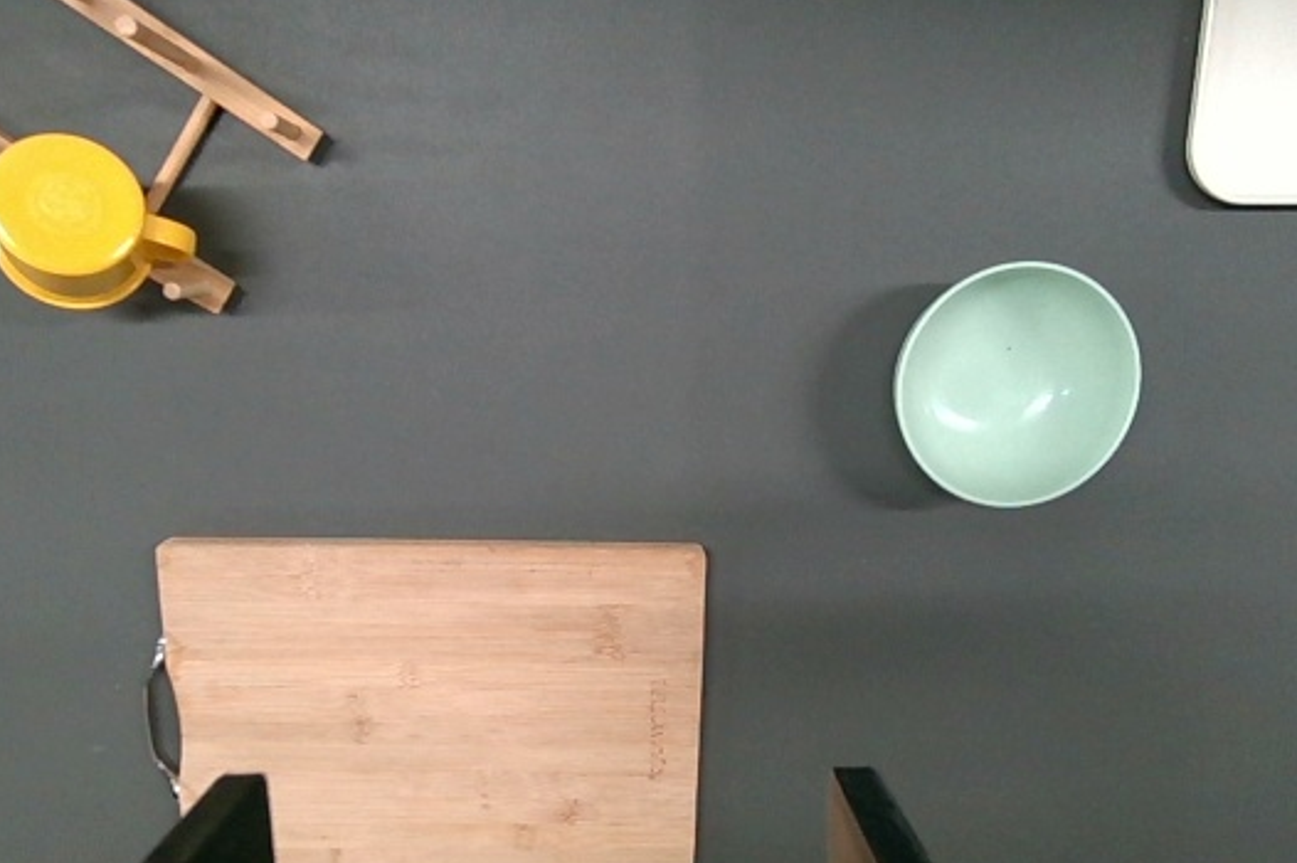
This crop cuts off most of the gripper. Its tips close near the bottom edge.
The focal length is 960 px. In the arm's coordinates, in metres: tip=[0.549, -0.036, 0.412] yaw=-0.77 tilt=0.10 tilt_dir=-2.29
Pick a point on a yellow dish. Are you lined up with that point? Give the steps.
Yellow dish: pixel (67, 223)
Going straight down, the gripper lands at: (593, 446)
Offset right in the image ≈ -0.240 m
Offset up in the image ≈ 0.128 m
Image right, in the arm's axes = (cos(yaw), sin(yaw)) = (cos(-0.77), sin(-0.77)) = (0.718, -0.696)
Image up, in the arm's axes = (-sin(yaw), cos(yaw)) = (0.696, 0.718)
Move = offset right · image right + offset up · image up = -0.240 · (0.718, -0.696) + 0.128 · (0.696, 0.718) = (-0.083, 0.259) m
New position = tip + move = (0.549, -0.036) + (-0.083, 0.259) = (0.466, 0.223) m
Distance to move = √((-0.083)² + 0.259²) = 0.272 m
Lined up (within 0.02 m)? 0.272 ≥ 0.02, so no
